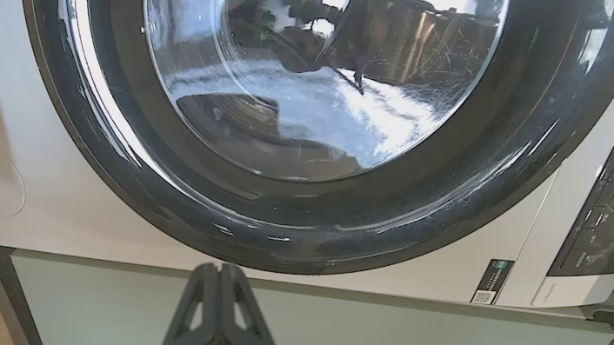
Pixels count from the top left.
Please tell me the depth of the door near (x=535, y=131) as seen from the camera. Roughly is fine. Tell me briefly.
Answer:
The distance between the lens and the door near (x=535, y=131) is 38 cm.
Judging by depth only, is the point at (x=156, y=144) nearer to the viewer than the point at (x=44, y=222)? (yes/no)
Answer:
yes
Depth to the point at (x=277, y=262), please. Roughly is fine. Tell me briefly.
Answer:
The camera is separated from the point at (x=277, y=262) by 44 cm.
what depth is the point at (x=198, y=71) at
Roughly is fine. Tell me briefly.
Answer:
The distance from the camera to the point at (x=198, y=71) is 41 cm.
